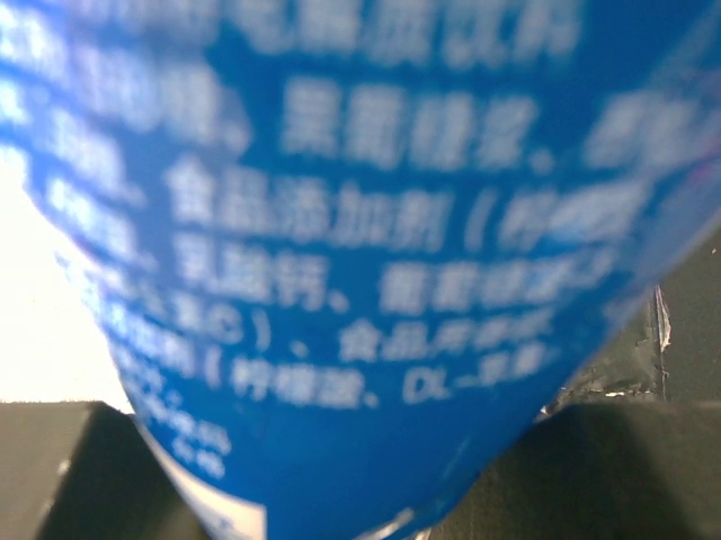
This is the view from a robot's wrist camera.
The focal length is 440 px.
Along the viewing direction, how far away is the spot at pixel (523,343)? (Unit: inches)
approximately 1.9 in
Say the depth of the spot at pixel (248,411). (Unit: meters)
approximately 0.050 m
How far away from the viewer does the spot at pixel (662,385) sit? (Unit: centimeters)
approximately 26.1 cm
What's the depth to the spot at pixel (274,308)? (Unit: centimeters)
approximately 4.4 cm
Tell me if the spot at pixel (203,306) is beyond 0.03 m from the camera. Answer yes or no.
yes
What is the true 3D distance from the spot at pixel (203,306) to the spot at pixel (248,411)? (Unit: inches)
approximately 0.5 in
